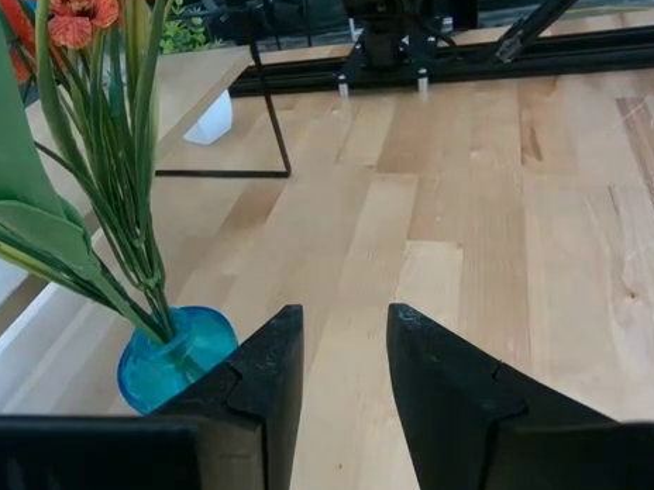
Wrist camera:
[INFO] point [268, 149] distance from lens: 22.5 inches
[INFO] lens-to-point [606, 240] distance: 14.7 inches
[INFO] point-to-point distance point [424, 320]–point [23, 452]: 3.0 inches
